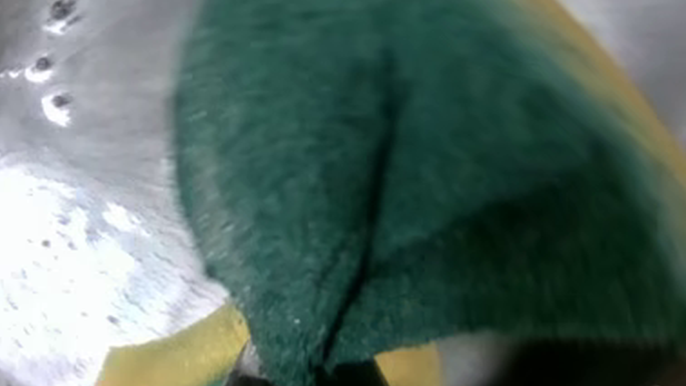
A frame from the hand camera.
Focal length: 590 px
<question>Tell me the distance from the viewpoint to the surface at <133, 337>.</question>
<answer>17.5 centimetres</answer>
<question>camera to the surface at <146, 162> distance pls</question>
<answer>15.9 centimetres</answer>
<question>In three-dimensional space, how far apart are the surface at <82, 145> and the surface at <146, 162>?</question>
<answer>1.8 centimetres</answer>
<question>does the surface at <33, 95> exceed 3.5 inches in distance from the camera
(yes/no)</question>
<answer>Yes</answer>
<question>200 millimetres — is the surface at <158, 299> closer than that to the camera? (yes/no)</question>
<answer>Yes</answer>
